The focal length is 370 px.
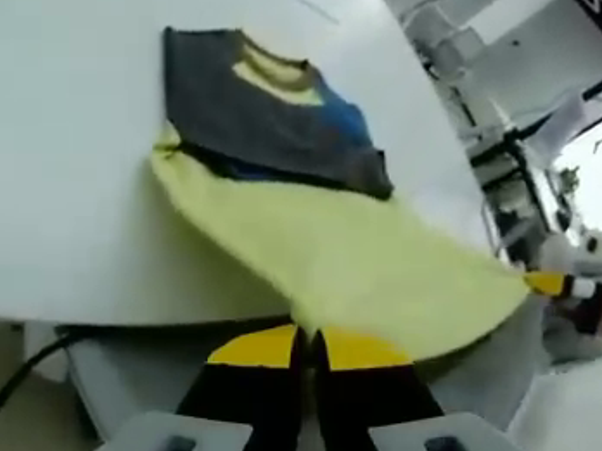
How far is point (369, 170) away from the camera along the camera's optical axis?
471mm

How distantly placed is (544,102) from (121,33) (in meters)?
5.085

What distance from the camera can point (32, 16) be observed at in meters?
0.222

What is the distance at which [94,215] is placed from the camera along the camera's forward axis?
22.6 centimetres

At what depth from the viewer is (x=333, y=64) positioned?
580 millimetres

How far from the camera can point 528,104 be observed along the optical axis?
4.005 m

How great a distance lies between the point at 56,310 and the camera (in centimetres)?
18.4

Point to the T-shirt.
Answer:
(308, 197)

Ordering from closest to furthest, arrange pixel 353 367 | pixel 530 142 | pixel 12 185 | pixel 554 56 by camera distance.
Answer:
1. pixel 353 367
2. pixel 12 185
3. pixel 530 142
4. pixel 554 56

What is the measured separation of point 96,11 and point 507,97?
517.9cm

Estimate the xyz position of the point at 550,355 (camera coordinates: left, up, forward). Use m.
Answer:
(-1.098, -0.624, 1.289)

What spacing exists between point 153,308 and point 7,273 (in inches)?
4.01

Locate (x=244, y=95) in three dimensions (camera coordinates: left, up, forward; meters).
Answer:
(0.061, 0.138, 0.373)

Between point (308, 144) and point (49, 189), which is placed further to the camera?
point (308, 144)

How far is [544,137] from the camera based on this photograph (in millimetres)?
913

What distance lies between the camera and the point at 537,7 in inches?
129.72

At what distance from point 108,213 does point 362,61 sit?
0.610 meters

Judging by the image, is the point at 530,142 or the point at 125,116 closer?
the point at 125,116
